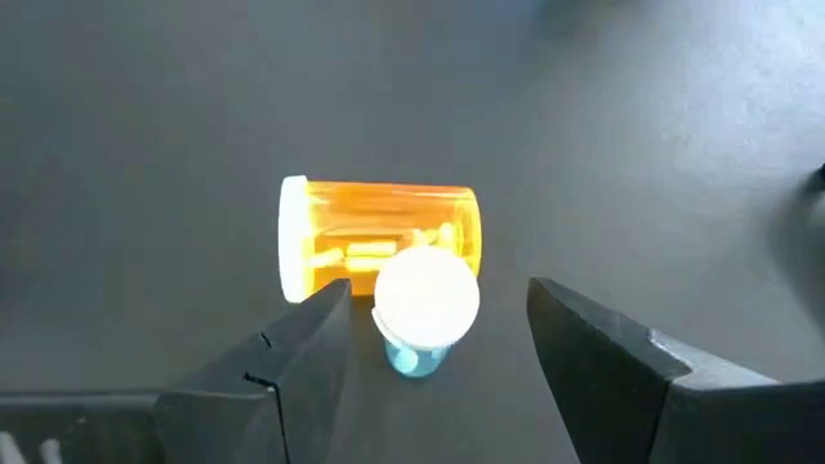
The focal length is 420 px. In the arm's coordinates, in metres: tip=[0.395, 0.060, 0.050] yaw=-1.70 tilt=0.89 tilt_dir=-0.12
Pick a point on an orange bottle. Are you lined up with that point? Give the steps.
Orange bottle: at (380, 242)
Going straight down, the gripper lands at: (451, 300)
Error right in the picture ≈ -0.022 m
Error up in the picture ≈ 0.032 m
Picture right, in the arm's axes = (cos(yaw), sin(yaw)) = (cos(-1.70), sin(-1.70)) = (-0.129, -0.992)
Picture up, in the arm's axes = (-sin(yaw), cos(yaw)) = (0.992, -0.129)
Move = error right × picture right + error up × picture up = -0.022 × (-0.129, -0.992) + 0.032 × (0.992, -0.129) = (0.035, 0.018) m
Target = tip + move = (0.395, 0.060) + (0.035, 0.018) = (0.430, 0.078) m
Length of the move = √(0.035² + 0.018²) = 0.039 m
Lined up (within 0.02 m)? 0.039 ≥ 0.02, so no
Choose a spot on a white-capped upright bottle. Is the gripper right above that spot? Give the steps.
White-capped upright bottle: at (424, 309)
Going straight down, the gripper lands at: (451, 300)
Error right in the picture ≈ -0.007 m
Error up in the picture ≈ -0.005 m
Picture right, in the arm's axes = (cos(yaw), sin(yaw)) = (cos(-1.70), sin(-1.70)) = (-0.129, -0.992)
Picture up, in the arm's axes = (-sin(yaw), cos(yaw)) = (0.992, -0.129)
Move = error right × picture right + error up × picture up = -0.007 × (-0.129, -0.992) + (-0.005) × (0.992, -0.129) = (-0.004, 0.008) m
Target = tip + move = (0.395, 0.060) + (-0.004, 0.008) = (0.391, 0.068) m
Length of the move = √((-0.004)² + 0.008²) = 0.009 m
Lined up (within 0.02 m)? 0.009 < 0.02, so yes
